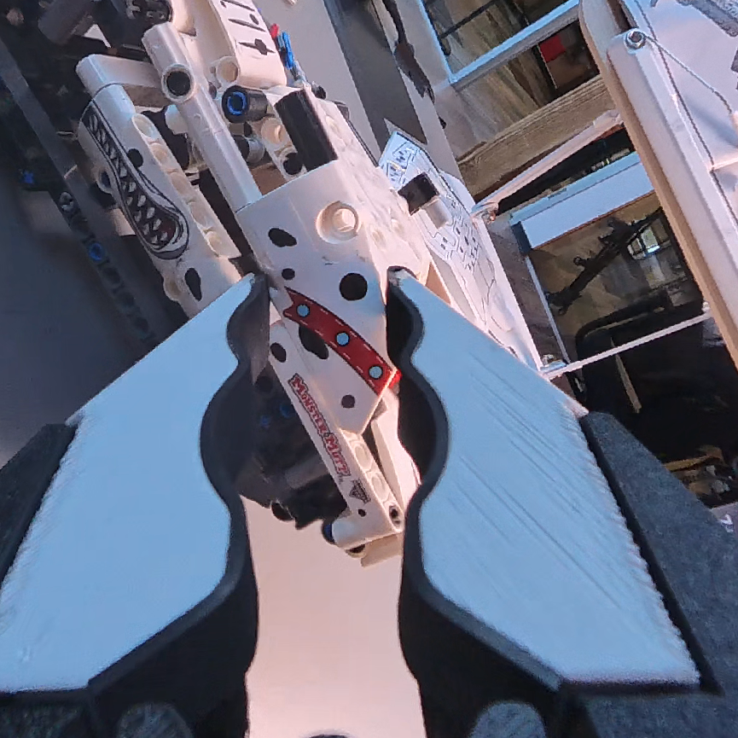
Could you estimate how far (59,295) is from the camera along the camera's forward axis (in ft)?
0.619

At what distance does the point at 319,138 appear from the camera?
148mm

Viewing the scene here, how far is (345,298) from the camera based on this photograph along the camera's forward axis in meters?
0.146

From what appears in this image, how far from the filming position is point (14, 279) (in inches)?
7.02

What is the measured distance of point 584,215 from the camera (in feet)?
12.527

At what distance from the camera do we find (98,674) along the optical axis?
6.3 centimetres

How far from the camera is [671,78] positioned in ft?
1.373

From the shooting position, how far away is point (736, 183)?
0.415 metres

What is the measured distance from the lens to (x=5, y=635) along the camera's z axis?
6.6 centimetres
